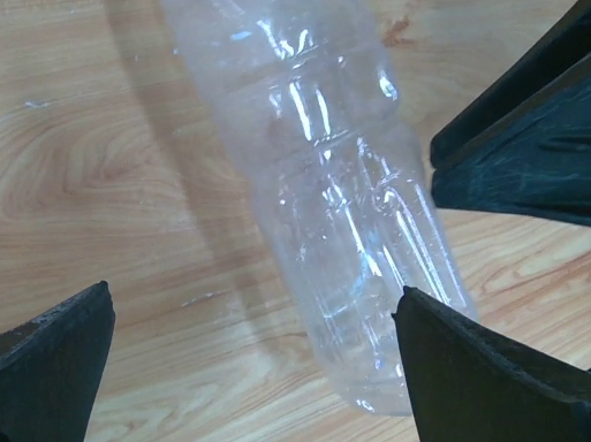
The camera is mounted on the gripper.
the bottle at 272,22 lateral offset from jaws ... 0.6 cm right
gripper advance to level with the bottle at 272,22 ... 10.8 cm
